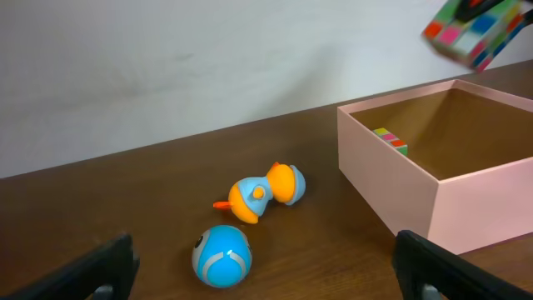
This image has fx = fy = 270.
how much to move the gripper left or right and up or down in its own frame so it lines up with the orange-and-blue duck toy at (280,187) You'd move 0.017 meters to the right and 0.122 meters down.
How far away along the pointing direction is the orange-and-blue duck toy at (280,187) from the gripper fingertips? That'd be 0.220 meters.
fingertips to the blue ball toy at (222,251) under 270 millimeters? Yes
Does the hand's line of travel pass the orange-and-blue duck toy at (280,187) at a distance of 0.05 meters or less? No
